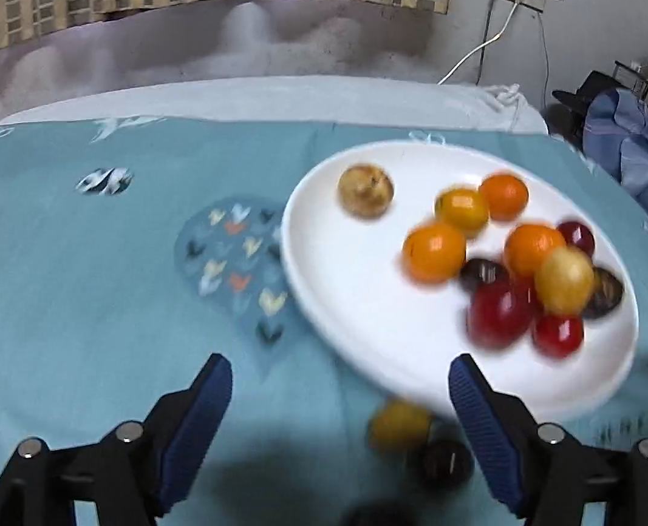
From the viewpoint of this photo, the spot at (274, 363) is 7.3 in away.
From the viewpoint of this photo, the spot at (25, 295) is 7.7 in away.
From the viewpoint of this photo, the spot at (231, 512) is 5.2 in away.
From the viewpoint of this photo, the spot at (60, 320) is 7.4 in away.
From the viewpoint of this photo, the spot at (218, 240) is 9.8 in away.
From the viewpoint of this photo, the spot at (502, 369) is 7.4 in away.
